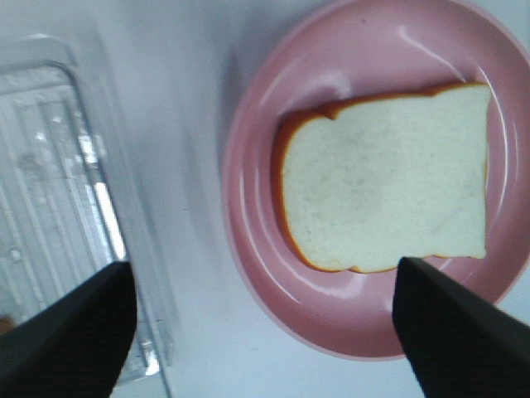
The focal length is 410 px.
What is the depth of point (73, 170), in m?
0.220
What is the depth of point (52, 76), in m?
0.208
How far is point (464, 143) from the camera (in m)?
0.246
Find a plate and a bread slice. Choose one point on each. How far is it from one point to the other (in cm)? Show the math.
Plate: pixel (361, 47), depth ~ 23.3 cm
Bread slice: pixel (379, 176), depth ~ 23.3 cm
Offset across the image ~ 7.4 cm
Depth offset = 23.3 - 23.3 = 0.0 cm
Total distance = sqrt(offset across the image**2 + depth offset**2) = sqrt(7.4**2 + 0.0**2) = 7.4 cm
